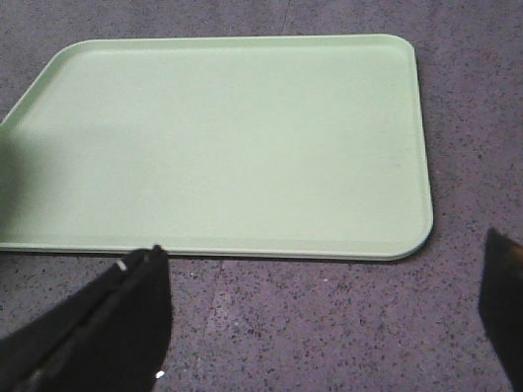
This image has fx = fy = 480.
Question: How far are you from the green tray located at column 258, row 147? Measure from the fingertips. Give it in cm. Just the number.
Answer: 30.0

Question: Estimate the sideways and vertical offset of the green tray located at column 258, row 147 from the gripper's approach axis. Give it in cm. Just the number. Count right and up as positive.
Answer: -5.1, -7.4

